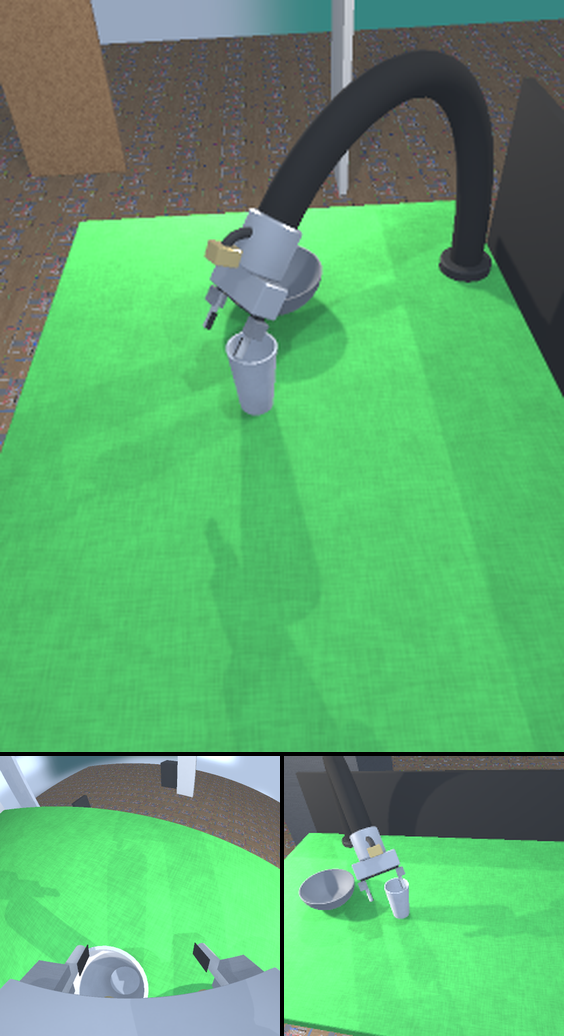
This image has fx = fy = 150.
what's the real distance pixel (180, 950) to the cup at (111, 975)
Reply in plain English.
About 10.7 cm.
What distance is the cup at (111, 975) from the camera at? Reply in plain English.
Roughly 19.3 cm.
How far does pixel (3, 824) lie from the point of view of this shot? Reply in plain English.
54.6 cm from the camera.
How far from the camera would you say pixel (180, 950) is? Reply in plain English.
I'd say 20.9 cm.
